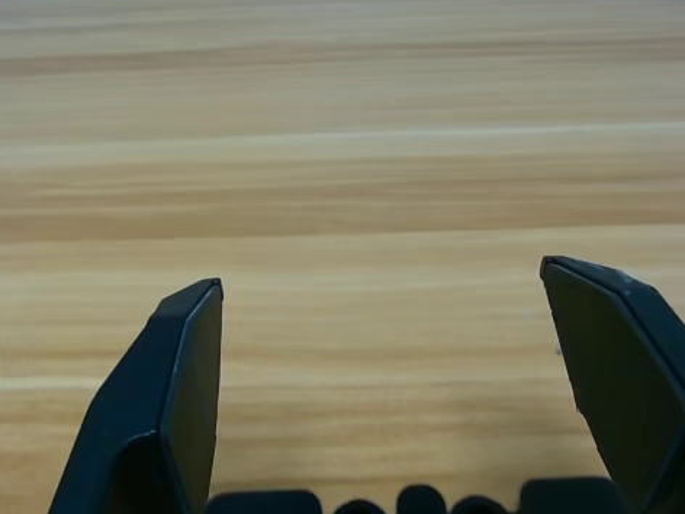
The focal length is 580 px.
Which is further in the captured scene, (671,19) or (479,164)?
(671,19)

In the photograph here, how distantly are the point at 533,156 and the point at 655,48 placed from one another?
0.151 metres

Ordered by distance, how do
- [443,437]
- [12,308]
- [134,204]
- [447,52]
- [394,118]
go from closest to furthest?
[443,437], [12,308], [134,204], [394,118], [447,52]

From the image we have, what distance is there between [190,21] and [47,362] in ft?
0.977

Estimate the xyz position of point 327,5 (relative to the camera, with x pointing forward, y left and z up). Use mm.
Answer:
(421, 11, 185)

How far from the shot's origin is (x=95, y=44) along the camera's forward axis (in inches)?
14.84

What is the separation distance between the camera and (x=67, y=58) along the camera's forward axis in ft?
1.185

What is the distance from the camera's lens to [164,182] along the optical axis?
0.842ft

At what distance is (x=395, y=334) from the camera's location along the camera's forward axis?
193 mm

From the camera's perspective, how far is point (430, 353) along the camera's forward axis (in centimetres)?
18.7

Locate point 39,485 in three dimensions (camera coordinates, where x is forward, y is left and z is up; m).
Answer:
(0.150, 0.082, -0.062)

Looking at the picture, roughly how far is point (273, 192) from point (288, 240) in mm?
33

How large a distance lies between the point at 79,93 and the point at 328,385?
24.9 centimetres

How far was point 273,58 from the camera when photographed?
357 mm

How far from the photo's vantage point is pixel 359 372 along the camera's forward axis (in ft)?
0.593

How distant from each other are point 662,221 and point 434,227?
93 mm

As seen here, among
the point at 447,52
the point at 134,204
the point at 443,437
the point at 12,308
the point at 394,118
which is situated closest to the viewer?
the point at 443,437

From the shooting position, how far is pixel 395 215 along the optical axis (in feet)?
0.793

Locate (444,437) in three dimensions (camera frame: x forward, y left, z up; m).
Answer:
(0.162, -0.029, -0.051)

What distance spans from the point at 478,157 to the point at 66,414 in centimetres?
20.6

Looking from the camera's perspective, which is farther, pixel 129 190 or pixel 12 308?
pixel 129 190

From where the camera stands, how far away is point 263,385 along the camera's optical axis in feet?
0.577

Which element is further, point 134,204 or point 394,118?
point 394,118
